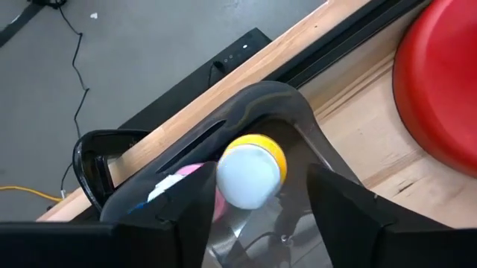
To line the gripper up with the yellow paint bottle, it needs to move 0.2 in to the left.
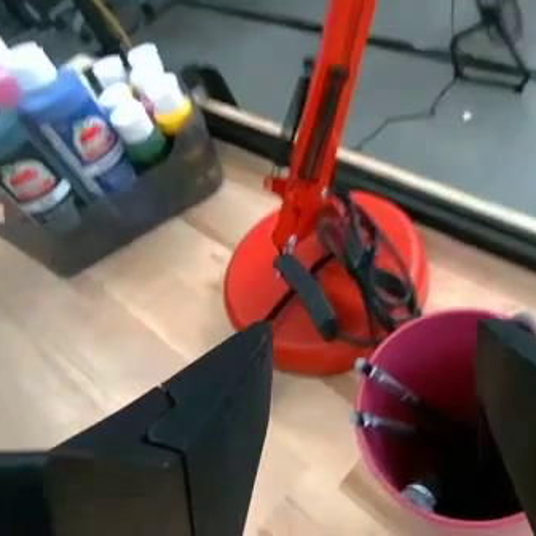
To line the gripper up with the grey bin at pixel (117, 216), it needs to move 7.8 in to the left.
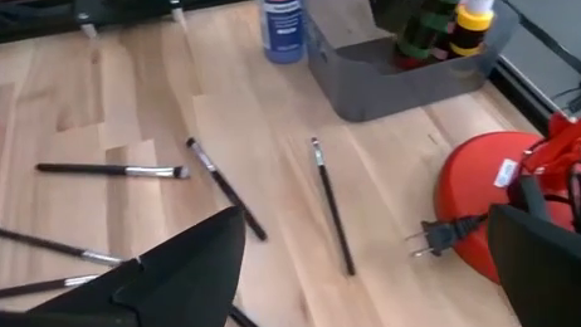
To line the gripper up with the brushes at pixel (333, 206), it needs to move 0.5 in to the left.
